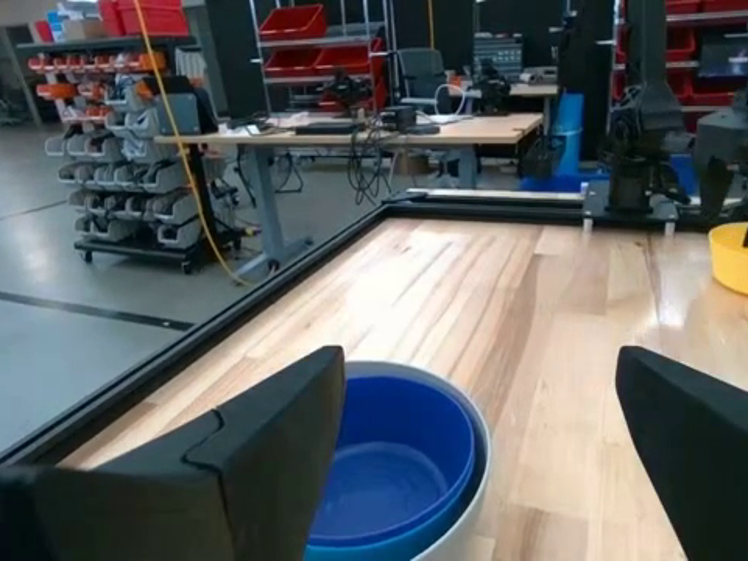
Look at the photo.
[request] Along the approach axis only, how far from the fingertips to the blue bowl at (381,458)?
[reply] Something like 15.8 centimetres.
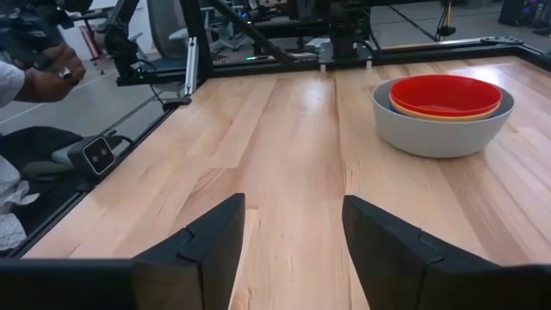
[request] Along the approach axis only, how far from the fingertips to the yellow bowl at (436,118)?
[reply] Something like 20.9 centimetres.
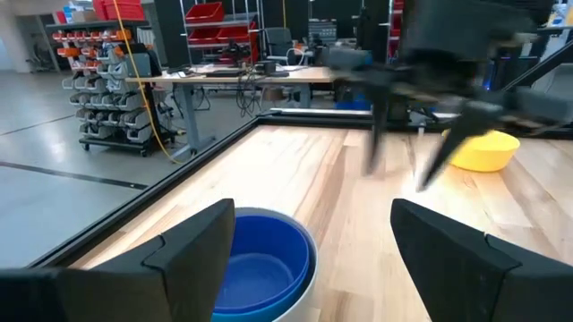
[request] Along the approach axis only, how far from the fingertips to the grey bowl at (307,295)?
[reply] Something like 8.4 centimetres.
